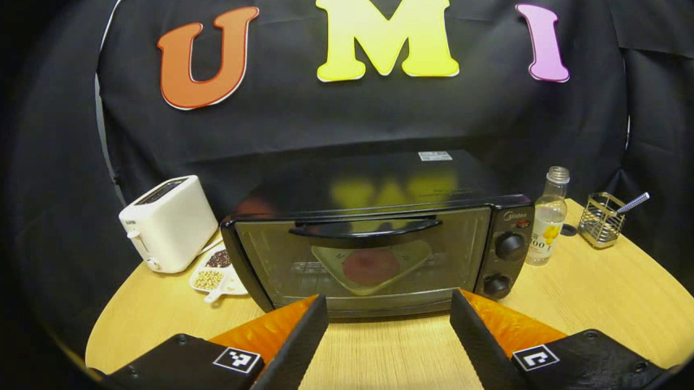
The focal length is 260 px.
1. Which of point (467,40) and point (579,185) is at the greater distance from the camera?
That would be point (579,185).
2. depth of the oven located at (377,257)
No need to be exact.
Roughly 254 millimetres.
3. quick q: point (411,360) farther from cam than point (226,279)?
no
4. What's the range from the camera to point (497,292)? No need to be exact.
I'd estimate 244 millimetres.
